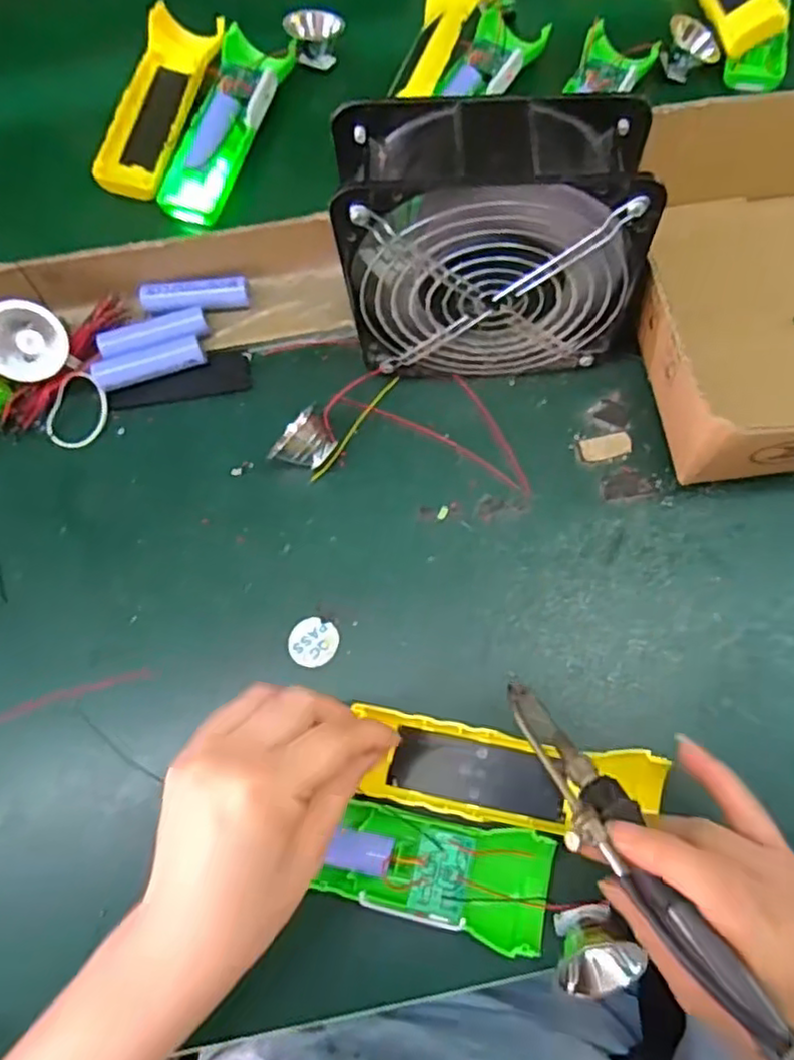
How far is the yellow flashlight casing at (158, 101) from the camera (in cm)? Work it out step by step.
Edges: (184, 26), (121, 197)
True size ~ 13.4 cm
Size in pixels = sqrt((184 - 121)**2 + (197 - 26)**2) = 182 px
Focal length ~ 670 px
Distance from the camera = focal length * true size / size in pixels = 670 * 13.4 / 182 = 49.3 cm
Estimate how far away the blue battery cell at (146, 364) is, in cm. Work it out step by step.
Edges: (92, 379), (201, 348)
True size ~ 7.1 cm
Size in pixels = sqrt((201 - 92)**2 + (379 - 348)**2) = 113 px
Distance from the camera = focal length * true size / size in pixels = 670 * 7.1 / 113 = 42.1 cm
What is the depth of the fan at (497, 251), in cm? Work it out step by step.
Edges: (331, 203), (666, 203)
True size ~ 18.0 cm
Size in pixels = 666 - 331 = 335 px
Distance from the camera = focal length * true size / size in pixels = 670 * 18.0 / 335 = 36.0 cm
